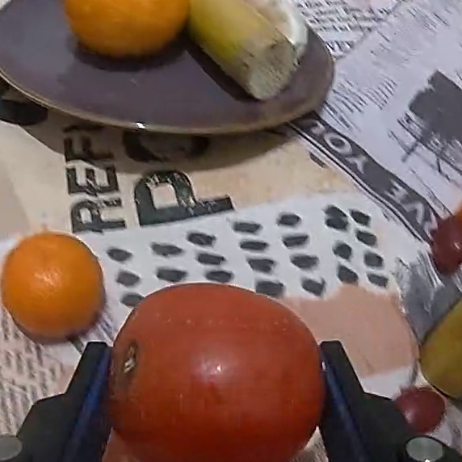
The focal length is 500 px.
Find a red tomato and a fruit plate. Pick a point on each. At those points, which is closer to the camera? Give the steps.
Red tomato: pixel (217, 375), depth ≈ 9.0 cm
Fruit plate: pixel (177, 91), depth ≈ 24.7 cm
Compare the depths: 9.0 < 24.7
Answer: red tomato
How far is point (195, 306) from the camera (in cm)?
10.2
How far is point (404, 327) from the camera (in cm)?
19.9
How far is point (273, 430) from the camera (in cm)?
9.0
